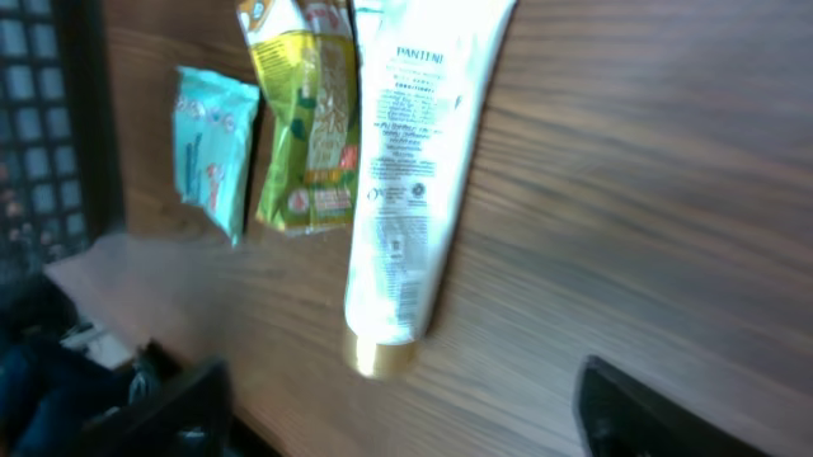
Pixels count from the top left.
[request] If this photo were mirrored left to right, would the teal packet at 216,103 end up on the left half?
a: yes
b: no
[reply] b
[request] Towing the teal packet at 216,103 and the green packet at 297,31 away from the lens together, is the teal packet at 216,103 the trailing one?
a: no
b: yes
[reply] a
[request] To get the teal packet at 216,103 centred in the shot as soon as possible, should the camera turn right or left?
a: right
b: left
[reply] b
